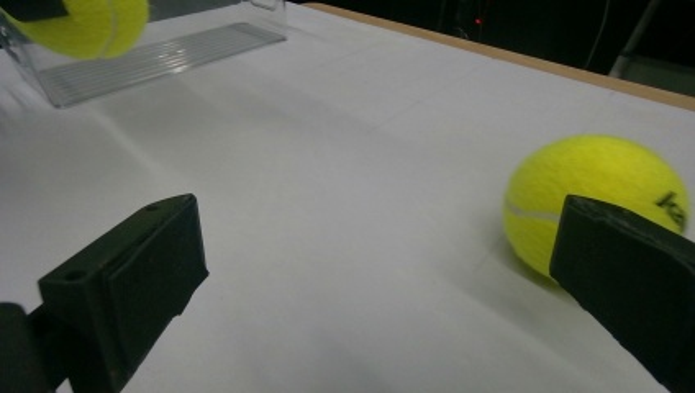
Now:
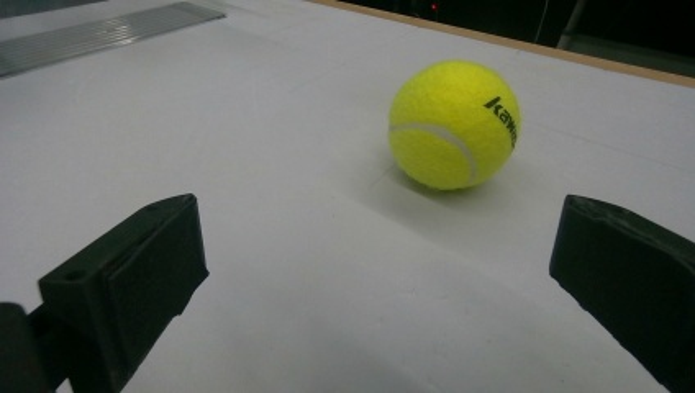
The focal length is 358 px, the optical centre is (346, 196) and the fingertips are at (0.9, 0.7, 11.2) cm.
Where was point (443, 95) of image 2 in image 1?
[599, 186]
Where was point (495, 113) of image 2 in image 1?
[669, 214]
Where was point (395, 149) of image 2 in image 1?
[518, 236]
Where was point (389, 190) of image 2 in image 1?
[498, 276]
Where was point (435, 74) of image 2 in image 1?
[583, 155]
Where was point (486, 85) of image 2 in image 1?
[655, 177]
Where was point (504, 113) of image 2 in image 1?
[678, 213]
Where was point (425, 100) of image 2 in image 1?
[572, 189]
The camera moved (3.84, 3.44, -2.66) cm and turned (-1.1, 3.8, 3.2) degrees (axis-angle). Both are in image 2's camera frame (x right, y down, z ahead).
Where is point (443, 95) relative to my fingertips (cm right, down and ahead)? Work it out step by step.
In image 1: (599, 186)
Lens distortion: small
Corrected for the turn = (599, 186) rotated by (1.1, -3.8, -3.2) degrees = (564, 167)
Disparity in x = 564 − 443 = 121 px
Pixels from centre = 564 − 346 = 218 px
Depth = (focal length × move right − pixels from centre × move ahead) ÷ disparity = (358 × 3.84 − 218 × (-2.66)) ÷ 121 = (1374.72 − (-579.88)) ÷ 121 = 1954.6 ÷ 121 = 16.2 cm
Right of the camera = (x − centre x) × depth ÷ focal length = (443 − 346) × 16.2 ÷ 358 = 4.4 cm
Down from the camera = (y − centre y) × depth ÷ focal length = (95 − 196) × 16.2 ÷ 358 = -4.6 cm
Offset = (right, down, depth) − fingertips = (4.4, -4.6, 16.2) − (0.9, 0.7, 11.2) = (3.5, -5.3, 5.0) cm
Between the fingers? no
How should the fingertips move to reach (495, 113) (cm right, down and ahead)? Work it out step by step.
In image 1: (669, 214)
Lens distortion: small
Corrected for the turn = (669, 214) rotated by (1.1, -3.8, -3.2) degrees = (629, 190)
Disparity in x = 629 − 495 = 134 px
Pixels from centre = 629 − 346 = 283 px
Depth = (focal length × move right − pixels from centre × move ahead) ÷ disparity = (358 × 3.84 − 283 × (-2.66)) ÷ 134 = (1374.72 − (-752.78)) ÷ 134 = 2127.5 ÷ 134 = 15.9 cm
Right of the camera = (x − centre x) × depth ÷ focal length = (495 − 346) × 15.9 ÷ 358 = 6.6 cm
Down from the camera = (y − centre y) × depth ÷ focal length = (113 − 196) × 15.9 ÷ 358 = -3.7 cm
Offset = (right, down, depth) − fingertips = (6.6, -3.7, 15.9) − (0.9, 0.7, 11.2) = (5.7, -4.4, 4.7) cm
Between the fingers? no
